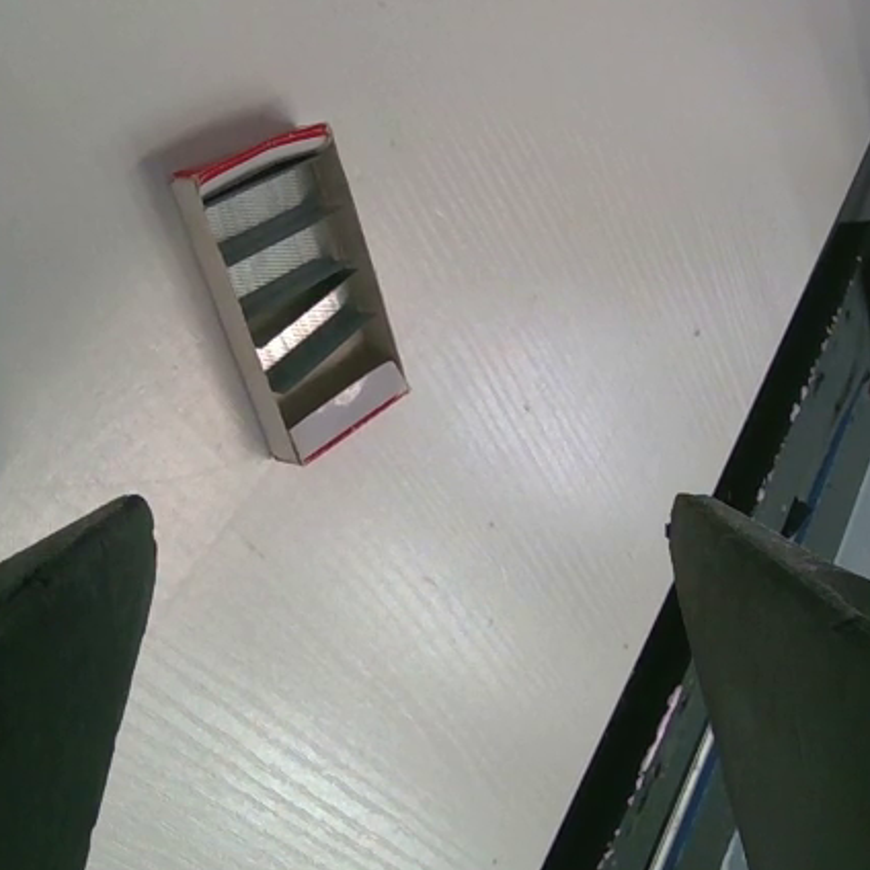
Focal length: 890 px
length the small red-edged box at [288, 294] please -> The length of the small red-edged box at [288, 294] is about 6.8 cm.
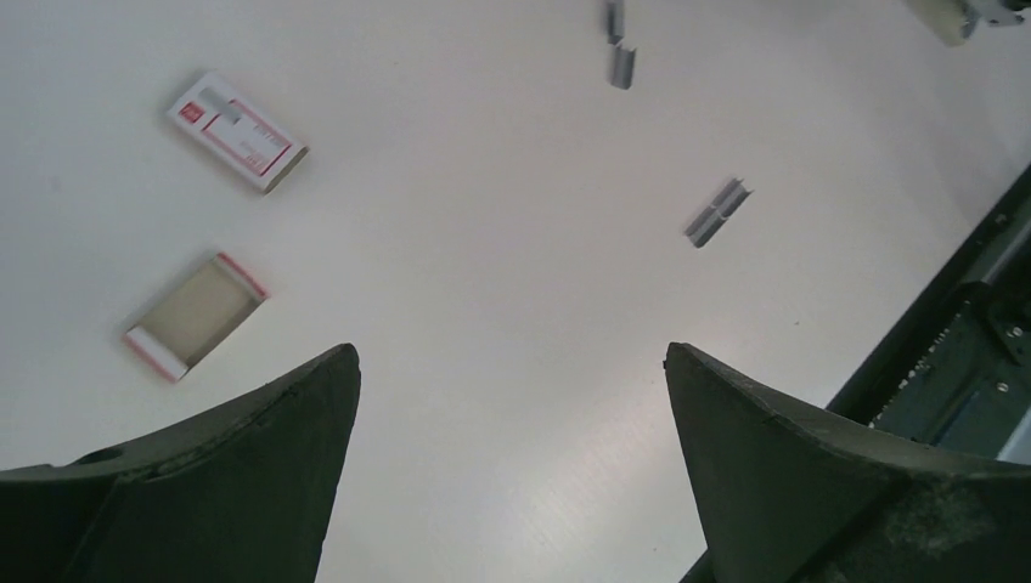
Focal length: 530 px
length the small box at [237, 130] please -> The length of the small box at [237, 130] is about 7.3 cm.
